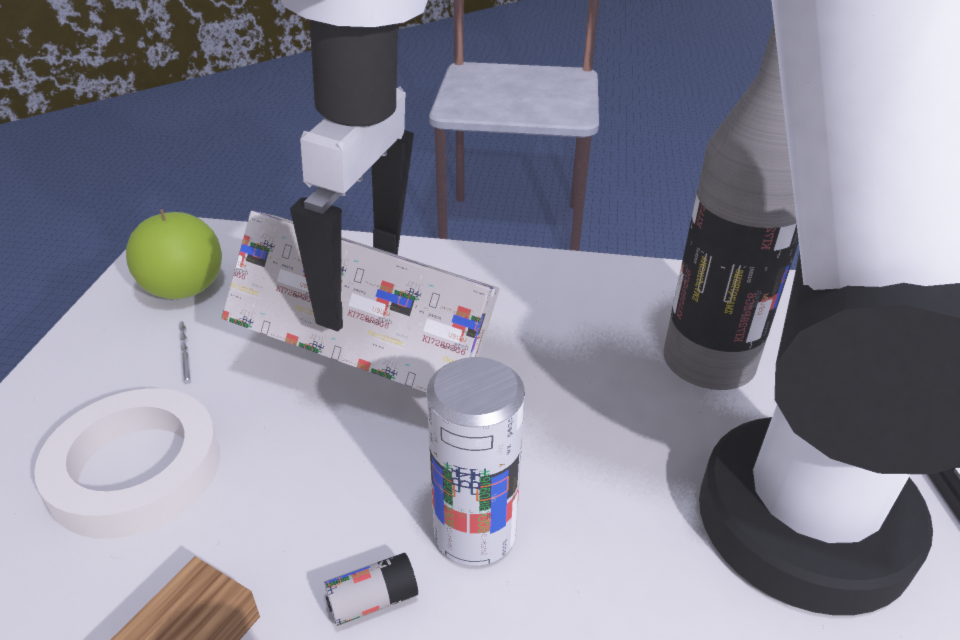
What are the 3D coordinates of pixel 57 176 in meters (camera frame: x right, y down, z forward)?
(-1.479, -0.502, 2.620)

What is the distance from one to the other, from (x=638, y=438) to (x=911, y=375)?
235 millimetres

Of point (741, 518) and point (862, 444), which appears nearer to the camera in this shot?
point (862, 444)

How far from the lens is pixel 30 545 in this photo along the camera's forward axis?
1.567 ft

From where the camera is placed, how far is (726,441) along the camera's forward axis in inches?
19.84

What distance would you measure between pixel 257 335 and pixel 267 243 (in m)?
0.121

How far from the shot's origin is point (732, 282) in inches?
20.84

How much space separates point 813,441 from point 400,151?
1.021 feet

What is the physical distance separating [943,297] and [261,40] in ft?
11.741

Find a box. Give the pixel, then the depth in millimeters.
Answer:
(379,305), 530 millimeters

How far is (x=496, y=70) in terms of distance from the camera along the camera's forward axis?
2.185m

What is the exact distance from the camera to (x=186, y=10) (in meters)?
3.175

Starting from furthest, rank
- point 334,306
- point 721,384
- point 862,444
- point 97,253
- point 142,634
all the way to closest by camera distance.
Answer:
point 97,253 > point 721,384 > point 334,306 > point 142,634 > point 862,444

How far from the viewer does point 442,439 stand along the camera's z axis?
0.401m

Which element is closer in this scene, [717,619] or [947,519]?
[717,619]

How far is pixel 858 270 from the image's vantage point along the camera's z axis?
13.40 inches

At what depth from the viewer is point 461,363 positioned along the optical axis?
41.6 cm

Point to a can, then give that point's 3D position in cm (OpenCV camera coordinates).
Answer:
(475, 458), at (-0.2, 7.4, 40.0)

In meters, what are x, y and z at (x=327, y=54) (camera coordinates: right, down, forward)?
(-0.082, -0.143, 0.402)
